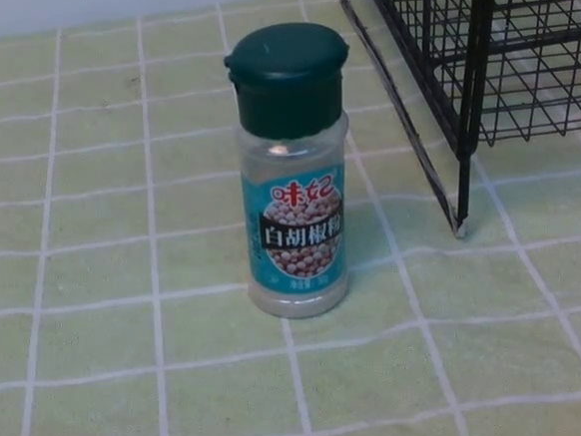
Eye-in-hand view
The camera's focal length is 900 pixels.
true width of the shaker (cm) ... 3.5
longest extent of the shaker (cm) ... 10.6
camera-to-shaker distance (cm) ... 29.8
